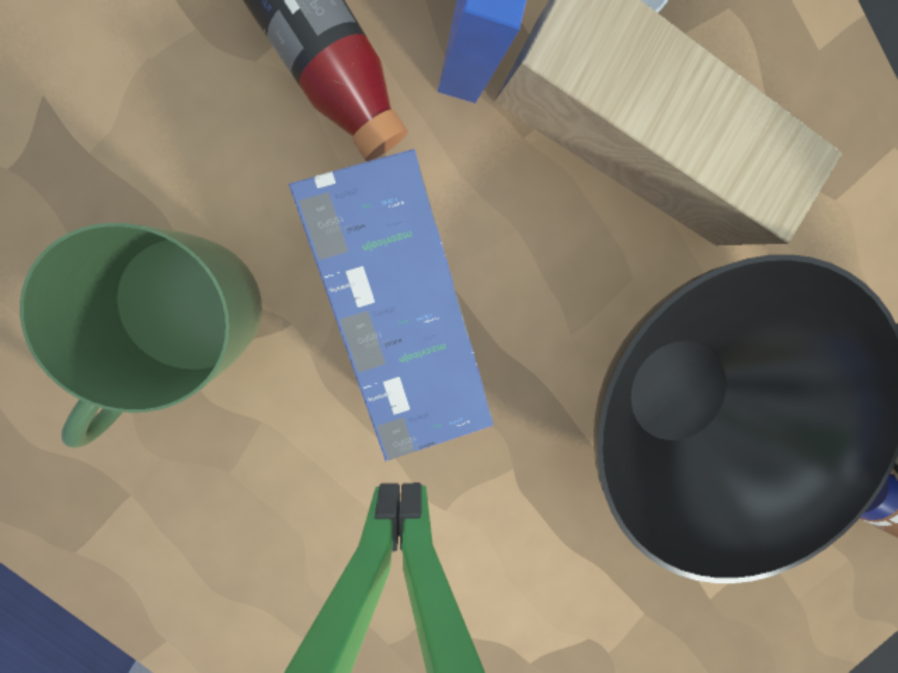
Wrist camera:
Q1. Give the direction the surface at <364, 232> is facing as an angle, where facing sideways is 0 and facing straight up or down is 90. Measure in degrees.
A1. approximately 90 degrees

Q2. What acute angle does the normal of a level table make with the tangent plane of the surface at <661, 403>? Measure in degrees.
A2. approximately 90 degrees

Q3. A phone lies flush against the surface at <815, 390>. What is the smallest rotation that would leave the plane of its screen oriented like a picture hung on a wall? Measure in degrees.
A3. approximately 40 degrees

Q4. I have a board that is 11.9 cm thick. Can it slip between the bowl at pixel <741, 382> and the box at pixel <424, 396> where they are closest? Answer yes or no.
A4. no

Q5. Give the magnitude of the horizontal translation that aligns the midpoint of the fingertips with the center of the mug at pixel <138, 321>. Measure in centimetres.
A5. approximately 13.5 cm

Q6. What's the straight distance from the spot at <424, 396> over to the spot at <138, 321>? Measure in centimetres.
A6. approximately 19.0 cm

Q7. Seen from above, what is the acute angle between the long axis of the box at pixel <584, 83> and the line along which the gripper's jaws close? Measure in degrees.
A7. approximately 28 degrees

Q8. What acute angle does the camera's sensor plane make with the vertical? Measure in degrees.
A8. approximately 77 degrees

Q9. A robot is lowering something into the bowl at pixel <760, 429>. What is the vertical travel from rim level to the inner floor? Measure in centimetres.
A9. approximately 7.6 cm

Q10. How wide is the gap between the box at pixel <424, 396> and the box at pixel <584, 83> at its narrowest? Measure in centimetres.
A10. approximately 7.4 cm

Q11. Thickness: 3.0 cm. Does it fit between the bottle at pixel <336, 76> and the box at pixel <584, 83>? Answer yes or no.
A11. yes

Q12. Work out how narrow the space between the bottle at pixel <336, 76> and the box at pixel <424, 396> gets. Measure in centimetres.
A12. approximately 1.3 cm

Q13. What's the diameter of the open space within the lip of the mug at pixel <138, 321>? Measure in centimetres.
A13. approximately 8.7 cm

